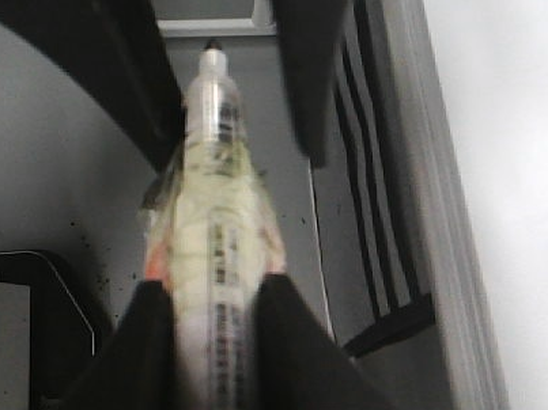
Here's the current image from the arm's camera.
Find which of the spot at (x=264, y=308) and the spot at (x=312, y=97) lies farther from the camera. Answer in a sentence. Of the spot at (x=264, y=308) and the spot at (x=312, y=97), the more remote from the camera is the spot at (x=312, y=97).
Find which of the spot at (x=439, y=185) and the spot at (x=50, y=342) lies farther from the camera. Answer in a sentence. Of the spot at (x=439, y=185) and the spot at (x=50, y=342), the more remote from the camera is the spot at (x=50, y=342).
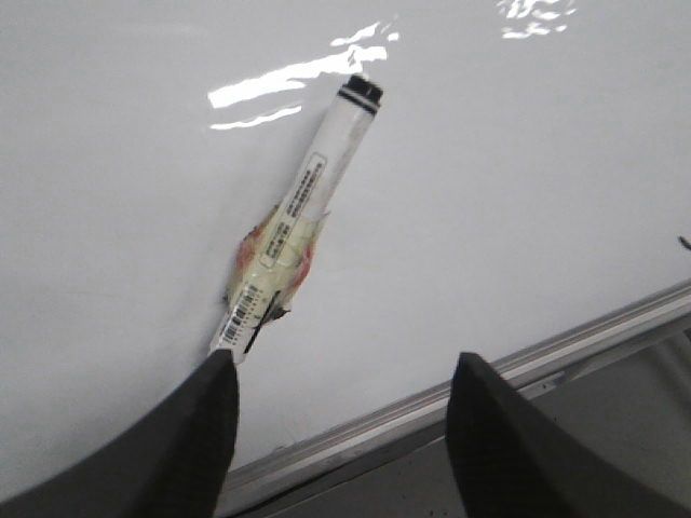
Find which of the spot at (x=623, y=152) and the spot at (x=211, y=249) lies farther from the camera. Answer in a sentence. Of the spot at (x=623, y=152) and the spot at (x=211, y=249), the more remote from the camera is the spot at (x=623, y=152).
